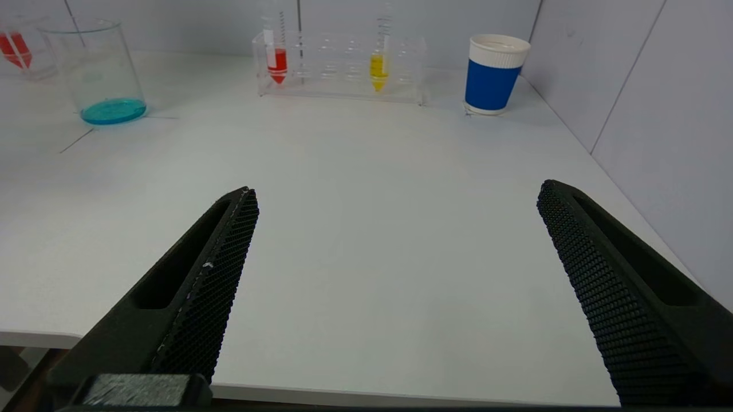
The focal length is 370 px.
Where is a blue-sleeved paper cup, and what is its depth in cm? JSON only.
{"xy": [497, 52], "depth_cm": 45.6}
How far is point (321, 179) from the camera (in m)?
0.370
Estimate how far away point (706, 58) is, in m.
0.296
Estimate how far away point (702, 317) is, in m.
0.073
